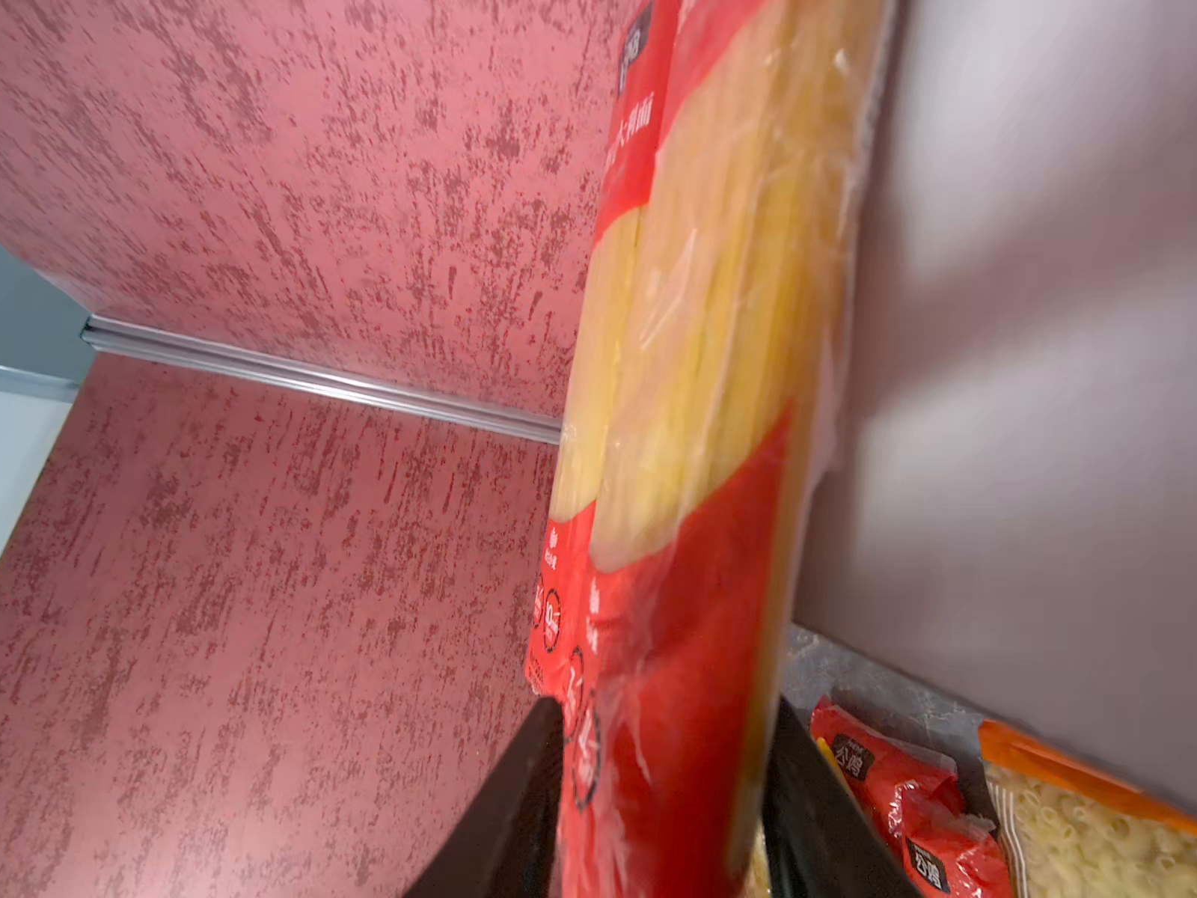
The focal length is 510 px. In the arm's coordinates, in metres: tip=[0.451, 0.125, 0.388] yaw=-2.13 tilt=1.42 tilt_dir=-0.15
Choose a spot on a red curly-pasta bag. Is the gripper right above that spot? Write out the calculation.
Red curly-pasta bag: pixel (902, 777)
Where the gripper would land: (646, 725)
Gap right in the image ≈ -0.278 m (as if seen from straight overhead; perspective puts the point's pixel right of the landing spot)
Gap up in the image ≈ 0.032 m (as if seen from straight overhead; perspective puts the point's pixel below the landing spot)
Image right, in the arm's axes = (cos(yaw), sin(yaw)) = (cos(-2.13), sin(-2.13)) = (-0.531, -0.848)
Image up, in the arm's axes = (-sin(yaw), cos(yaw)) = (0.848, -0.531)
Move = gap right * image right + gap up * image up = -0.278 * (-0.531, -0.848) + 0.032 * (0.848, -0.531) = (0.175, 0.219) m
Target = tip + move = (0.451, 0.125) + (0.175, 0.219) = (0.626, 0.344) m
Length of the move = sqrt(0.175^2 + 0.219^2) = 0.280 m
Lined up (within 0.02 m)? 0.280 >= 0.02, so no
